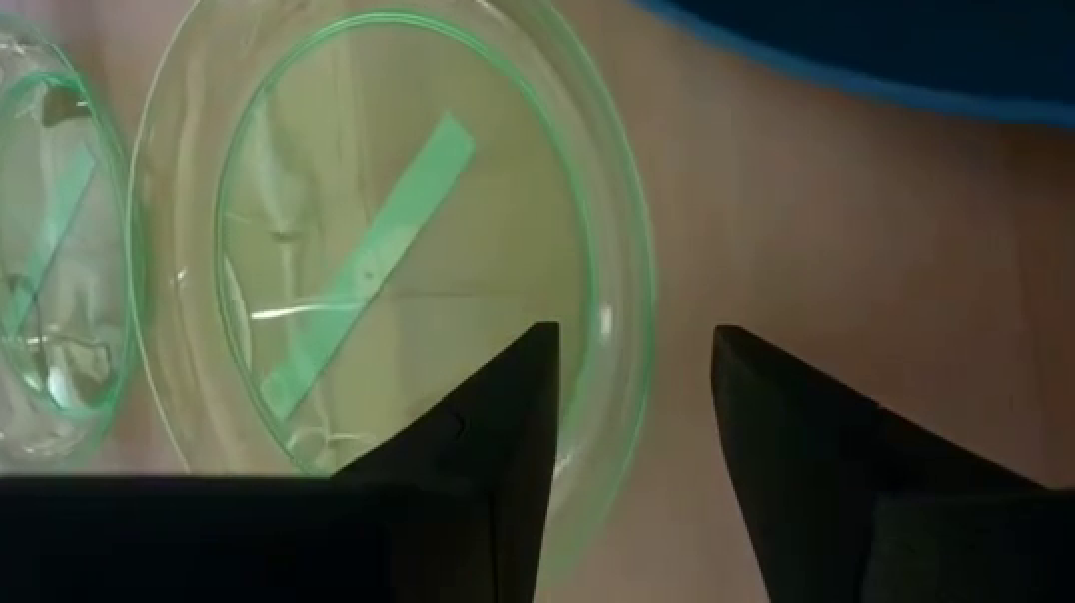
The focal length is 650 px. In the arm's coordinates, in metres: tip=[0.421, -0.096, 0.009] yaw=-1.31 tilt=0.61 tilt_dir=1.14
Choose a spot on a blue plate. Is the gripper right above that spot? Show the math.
Blue plate: at (1048, 30)
Spot straight below the gripper: (688, 348)
Gap right in the picture: about 0.057 m
Gap up in the picture: about 0.048 m
Picture right, in the arm's axes = (cos(yaw), sin(yaw)) = (cos(-1.31), sin(-1.31)) = (0.258, -0.966)
Picture up, in the arm's axes = (-sin(yaw), cos(yaw)) = (0.966, 0.258)
Move = gap right * picture right + gap up * picture up = 0.057 * (0.258, -0.966) + 0.048 * (0.966, 0.258) = (0.061, -0.043) m
Target = tip + move = (0.421, -0.096) + (0.061, -0.043) = (0.482, -0.139) m
Length of the move = sqrt(0.061^2 + (-0.043)^2) = 0.075 m
Lined up (within 0.02 m)? 0.075 >= 0.02, so no
